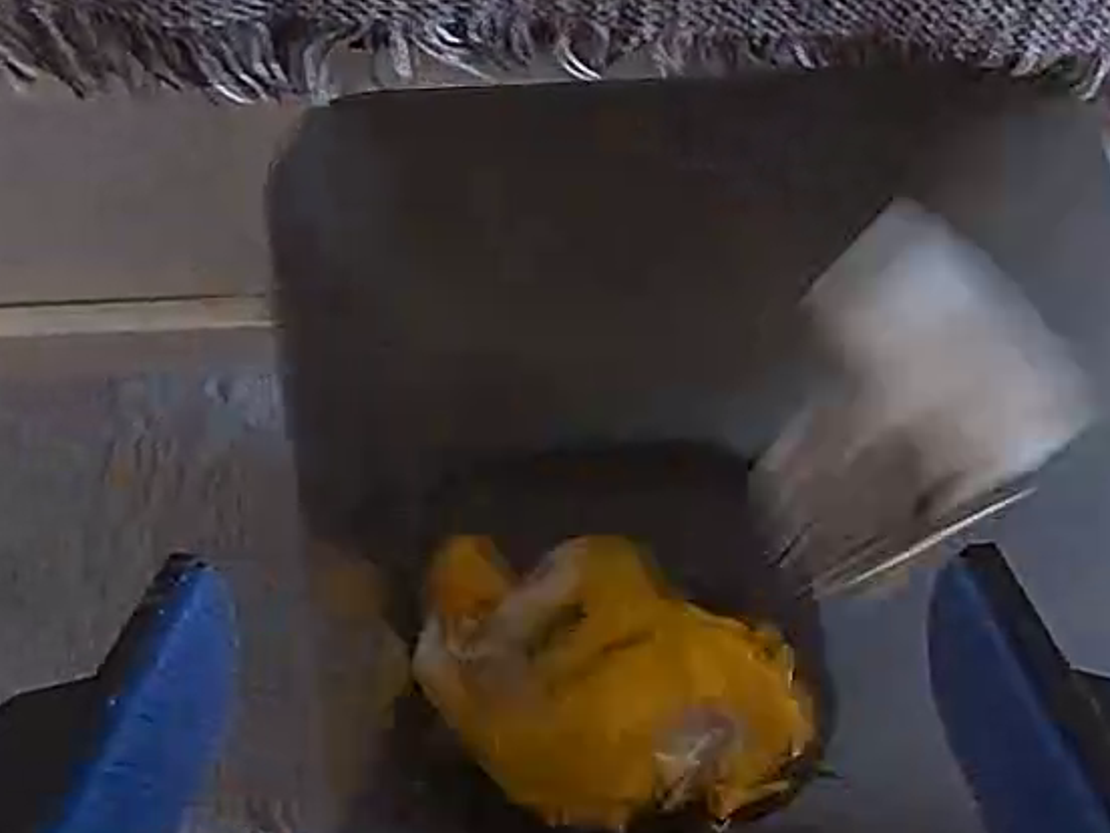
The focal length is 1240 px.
Could you tell me the width of the object at 911,419? (in cm) Just the number.

5.4

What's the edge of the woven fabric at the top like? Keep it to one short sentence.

It has a frayed fringe of loose threads.

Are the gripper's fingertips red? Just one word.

No

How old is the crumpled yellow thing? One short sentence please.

I can't tell its age from a photo.

